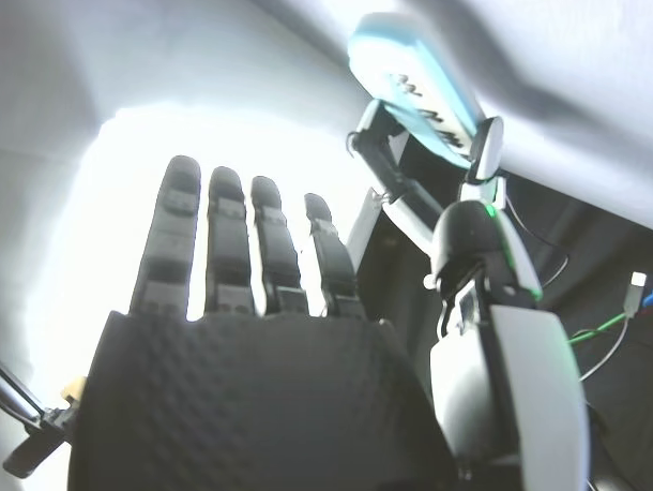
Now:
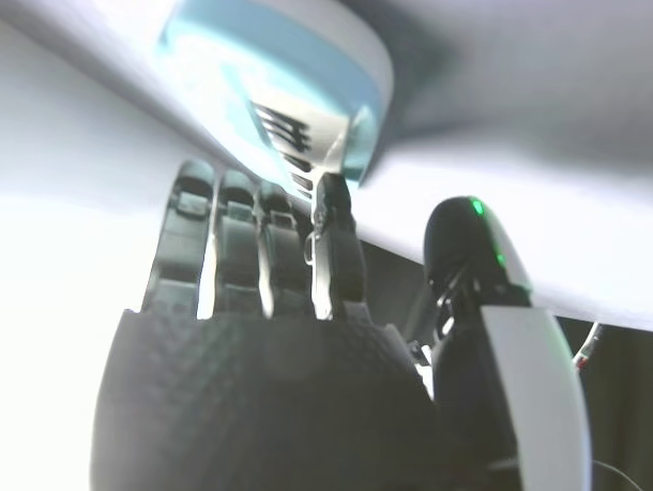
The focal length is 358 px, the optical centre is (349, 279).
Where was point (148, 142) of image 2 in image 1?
[317, 72]
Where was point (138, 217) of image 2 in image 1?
[308, 134]
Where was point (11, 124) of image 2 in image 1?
[237, 61]
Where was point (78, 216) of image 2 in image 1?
[271, 129]
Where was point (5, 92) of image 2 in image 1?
[234, 39]
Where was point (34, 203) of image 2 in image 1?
[248, 118]
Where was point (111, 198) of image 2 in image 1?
[292, 118]
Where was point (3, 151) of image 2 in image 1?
[232, 80]
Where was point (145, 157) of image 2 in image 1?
[314, 85]
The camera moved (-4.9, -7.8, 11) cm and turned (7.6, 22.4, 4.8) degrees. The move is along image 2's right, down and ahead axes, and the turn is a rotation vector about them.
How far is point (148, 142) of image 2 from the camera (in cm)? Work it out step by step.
Match in image 1: (317, 72)
Lens distortion: small
Corrected for the turn = (317, 72) rotated by (-7.6, -22.4, -4.8) degrees = (153, 120)
Shift in y = 120 - 142 = -22 px
Pixels from centre = 120 - 279 = -159 px
Depth = (focal length × move down - pixels from centre × move ahead) / shift = (358 × (-7.8) - (-159) × 11) / (-22) = (-2792.4 - (-1749)) / (-22) = -1043.4 / (-22) = 47.4 cm
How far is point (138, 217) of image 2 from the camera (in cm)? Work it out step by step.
Match in image 1: (308, 134)
Lens distortion: small
Corrected for the turn = (308, 134) rotated by (-7.6, -22.4, -4.8) degrees = (145, 182)
Shift in y = 182 - 217 = -35 px
Pixels from centre = 182 - 279 = -97 px
Depth = (focal length × move down - pixels from centre × move ahead) / shift = (358 × (-7.8) - (-97) × 11) / (-35) = (-2792.4 - (-1067)) / (-35) = -1725.4 / (-35) = 49.3 cm
